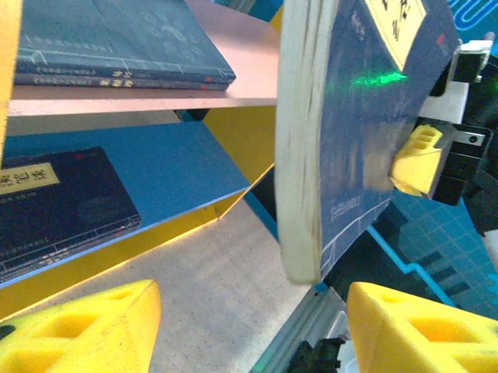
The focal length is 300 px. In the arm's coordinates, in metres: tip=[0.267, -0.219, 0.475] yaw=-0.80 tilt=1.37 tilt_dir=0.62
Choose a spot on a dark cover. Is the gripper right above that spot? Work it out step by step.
Dark cover: pixel (50, 221)
Going straight down, the gripper lands at: (253, 297)
Error right in the picture ≈ -0.092 m
Error up in the picture ≈ 0.188 m
Picture right, in the arm's axes = (cos(yaw), sin(yaw)) = (cos(-0.80), sin(-0.80)) = (0.697, -0.717)
Picture up, in the arm's axes = (-sin(yaw), cos(yaw)) = (0.717, 0.697)
Move = error right × picture right + error up × picture up = -0.092 × (0.697, -0.717) + 0.188 × (0.717, 0.697) = (0.071, 0.197) m
Target = tip + move = (0.267, -0.219) + (0.071, 0.197) = (0.338, -0.022) m
Distance to move = √(0.071² + 0.197²) = 0.209 m
Lined up (within 0.02 m)? 0.209 ≥ 0.02, so no
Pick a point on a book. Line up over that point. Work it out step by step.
Book: pixel (362, 65)
Going straight down, the gripper lands at: (253, 297)
Error right in the picture ≈ 0.002 m
Error up in the picture ≈ 0.059 m
Picture right, in the arm's axes = (cos(yaw), sin(yaw)) = (cos(-0.80), sin(-0.80)) = (0.697, -0.717)
Picture up, in the arm's axes = (-sin(yaw), cos(yaw)) = (0.717, 0.697)
Move = error right × picture right + error up × picture up = 0.002 × (0.697, -0.717) + 0.059 × (0.717, 0.697) = (0.044, 0.040) m
Target = tip + move = (0.267, -0.219) + (0.044, 0.040) = (0.311, -0.179) m
Distance to move = √(0.044² + 0.040²) = 0.059 m
Lined up already (within 0.02 m)? 0.059 ≥ 0.02, so no
